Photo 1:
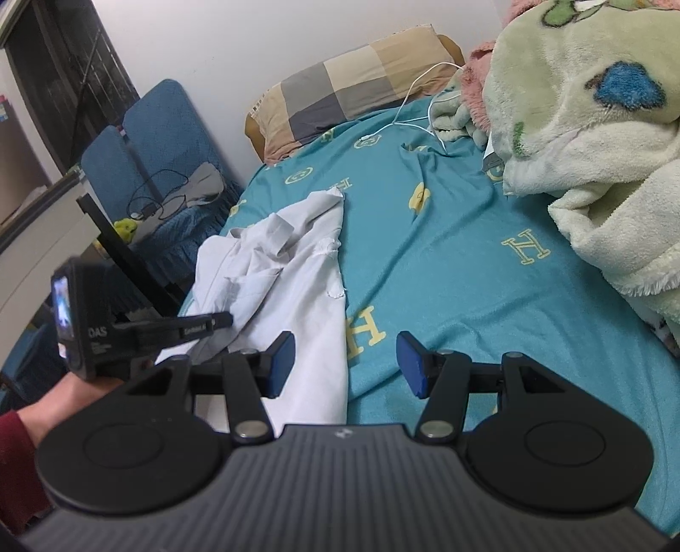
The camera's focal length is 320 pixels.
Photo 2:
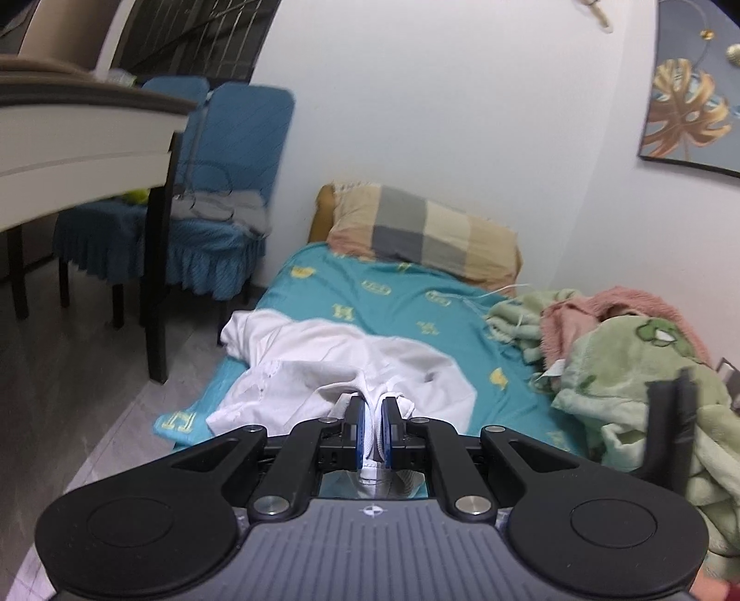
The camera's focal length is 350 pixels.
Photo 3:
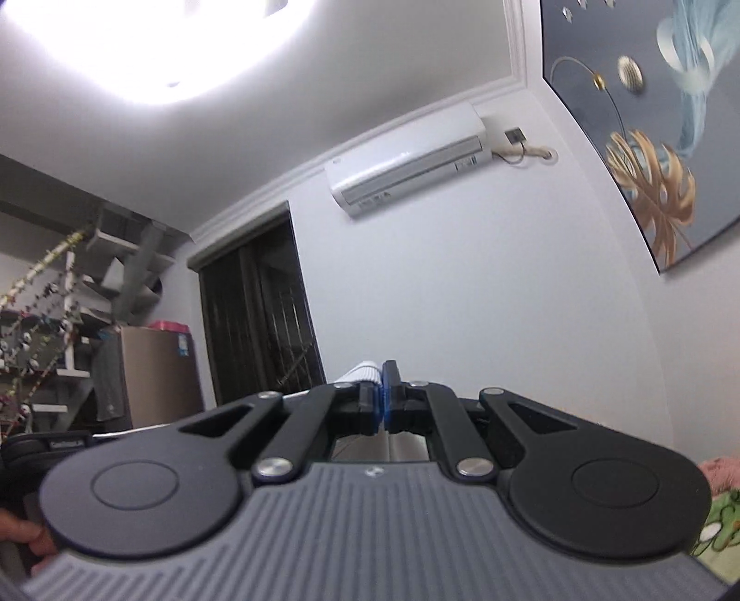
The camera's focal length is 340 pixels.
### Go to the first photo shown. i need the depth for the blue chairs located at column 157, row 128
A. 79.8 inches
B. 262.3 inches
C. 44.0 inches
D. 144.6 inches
C

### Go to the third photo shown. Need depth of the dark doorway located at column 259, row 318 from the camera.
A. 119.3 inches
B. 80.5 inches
B

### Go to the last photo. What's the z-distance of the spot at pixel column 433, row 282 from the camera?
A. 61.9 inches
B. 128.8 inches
A

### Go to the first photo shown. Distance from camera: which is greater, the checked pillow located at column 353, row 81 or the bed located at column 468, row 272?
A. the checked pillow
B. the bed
A

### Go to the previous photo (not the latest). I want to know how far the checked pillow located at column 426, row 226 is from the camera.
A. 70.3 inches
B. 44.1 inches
B

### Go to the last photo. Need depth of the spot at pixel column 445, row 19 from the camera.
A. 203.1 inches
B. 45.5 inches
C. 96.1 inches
B

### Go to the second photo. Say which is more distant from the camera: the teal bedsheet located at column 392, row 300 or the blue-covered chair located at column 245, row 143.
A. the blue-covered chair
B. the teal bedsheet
A

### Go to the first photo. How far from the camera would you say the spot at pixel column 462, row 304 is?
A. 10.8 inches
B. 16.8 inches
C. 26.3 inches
A

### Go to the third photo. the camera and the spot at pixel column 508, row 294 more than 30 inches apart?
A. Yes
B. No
A

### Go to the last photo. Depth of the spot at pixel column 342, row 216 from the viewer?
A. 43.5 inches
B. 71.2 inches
B

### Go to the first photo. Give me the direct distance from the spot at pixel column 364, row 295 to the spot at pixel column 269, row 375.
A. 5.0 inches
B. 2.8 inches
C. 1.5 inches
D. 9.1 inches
D

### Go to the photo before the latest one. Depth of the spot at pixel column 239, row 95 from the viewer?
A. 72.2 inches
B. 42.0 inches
B

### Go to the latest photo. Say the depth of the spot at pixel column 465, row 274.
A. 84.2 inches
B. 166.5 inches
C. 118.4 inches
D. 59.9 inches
D

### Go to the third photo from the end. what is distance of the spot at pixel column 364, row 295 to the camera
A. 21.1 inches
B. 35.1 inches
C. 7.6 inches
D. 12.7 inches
D

